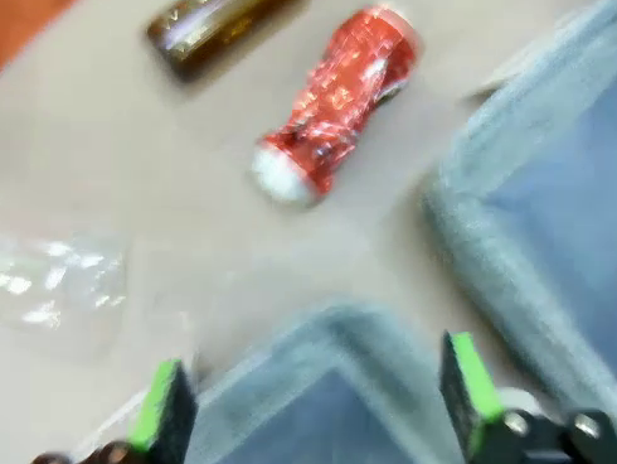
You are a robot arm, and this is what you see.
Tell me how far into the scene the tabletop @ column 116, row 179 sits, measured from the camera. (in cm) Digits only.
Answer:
30.2
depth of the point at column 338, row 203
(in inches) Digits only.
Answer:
11.6
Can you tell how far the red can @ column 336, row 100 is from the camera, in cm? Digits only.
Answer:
26.2
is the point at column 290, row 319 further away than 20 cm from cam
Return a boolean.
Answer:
True
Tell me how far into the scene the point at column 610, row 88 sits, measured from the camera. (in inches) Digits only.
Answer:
11.6
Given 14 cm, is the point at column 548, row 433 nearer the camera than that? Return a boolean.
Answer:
True
